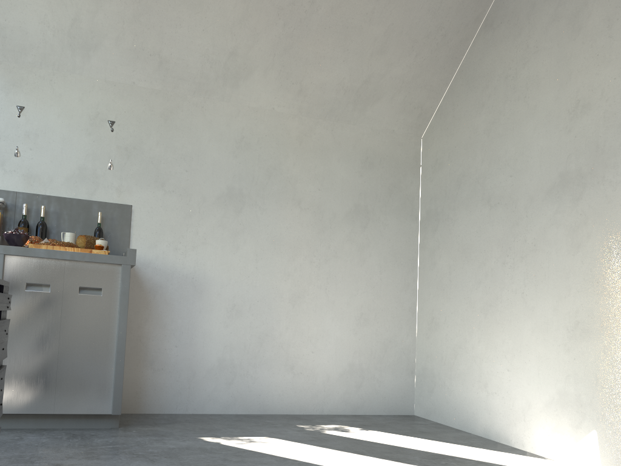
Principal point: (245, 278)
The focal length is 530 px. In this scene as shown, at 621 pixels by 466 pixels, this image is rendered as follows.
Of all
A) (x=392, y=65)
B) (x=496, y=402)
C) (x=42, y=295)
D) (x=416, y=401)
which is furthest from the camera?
(x=416, y=401)

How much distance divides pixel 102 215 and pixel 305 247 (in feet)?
5.12

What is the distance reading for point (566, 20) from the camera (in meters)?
3.24

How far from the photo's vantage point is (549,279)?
10.6ft

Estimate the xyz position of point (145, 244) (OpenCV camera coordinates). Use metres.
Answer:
(-0.71, -0.25, 3.83)

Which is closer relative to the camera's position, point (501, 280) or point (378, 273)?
point (501, 280)

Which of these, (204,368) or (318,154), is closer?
(204,368)

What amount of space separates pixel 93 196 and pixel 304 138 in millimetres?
1724

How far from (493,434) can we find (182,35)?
11.3 feet

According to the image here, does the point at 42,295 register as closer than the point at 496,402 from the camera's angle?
Yes

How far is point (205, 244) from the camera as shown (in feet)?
13.0

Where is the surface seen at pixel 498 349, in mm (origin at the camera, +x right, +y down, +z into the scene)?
(1704, 478, 3580)

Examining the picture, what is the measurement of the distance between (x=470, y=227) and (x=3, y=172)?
3.32 metres

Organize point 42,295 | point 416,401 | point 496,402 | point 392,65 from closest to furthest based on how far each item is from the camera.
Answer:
point 42,295
point 496,402
point 392,65
point 416,401

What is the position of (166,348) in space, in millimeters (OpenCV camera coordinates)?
(-572, 508, 3832)

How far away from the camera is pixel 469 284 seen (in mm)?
3888

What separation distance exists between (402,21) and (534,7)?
33.4 inches

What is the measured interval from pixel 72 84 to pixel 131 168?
698 millimetres

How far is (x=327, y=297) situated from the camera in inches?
167

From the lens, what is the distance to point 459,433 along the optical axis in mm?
3744

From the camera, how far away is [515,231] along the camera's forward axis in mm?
3507

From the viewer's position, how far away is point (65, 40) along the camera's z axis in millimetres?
3585

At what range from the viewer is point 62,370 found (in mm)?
3103
